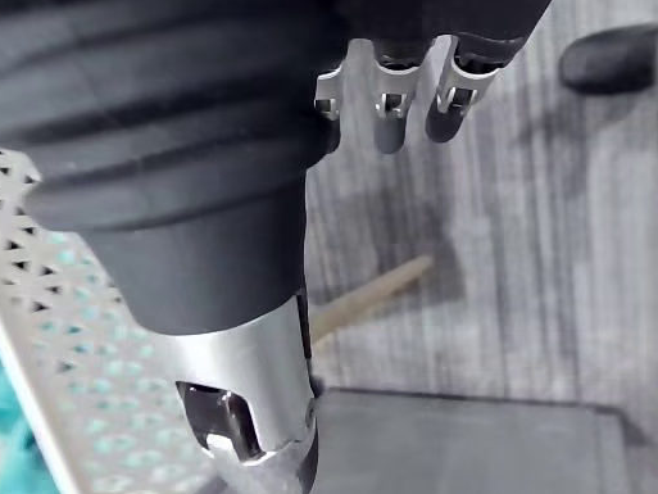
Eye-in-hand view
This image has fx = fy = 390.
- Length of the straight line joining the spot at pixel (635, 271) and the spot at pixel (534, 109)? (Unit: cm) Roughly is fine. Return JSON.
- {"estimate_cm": 24}
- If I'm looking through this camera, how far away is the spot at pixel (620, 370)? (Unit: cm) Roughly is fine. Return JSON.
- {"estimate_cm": 52}
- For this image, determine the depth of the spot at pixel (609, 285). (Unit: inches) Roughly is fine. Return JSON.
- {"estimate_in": 20}
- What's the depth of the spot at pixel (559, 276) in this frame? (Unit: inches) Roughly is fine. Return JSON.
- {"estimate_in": 21}
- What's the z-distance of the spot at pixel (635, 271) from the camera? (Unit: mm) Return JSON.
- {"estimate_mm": 488}
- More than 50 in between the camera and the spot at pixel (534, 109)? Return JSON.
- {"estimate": false}
